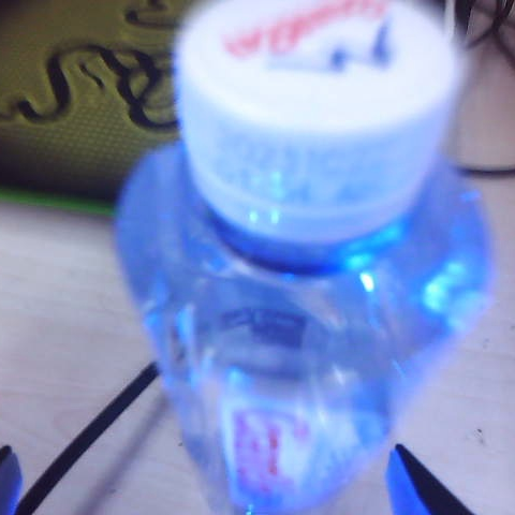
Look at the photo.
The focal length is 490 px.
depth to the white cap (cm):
4.6
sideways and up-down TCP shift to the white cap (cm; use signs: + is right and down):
[+1.5, -7.0]
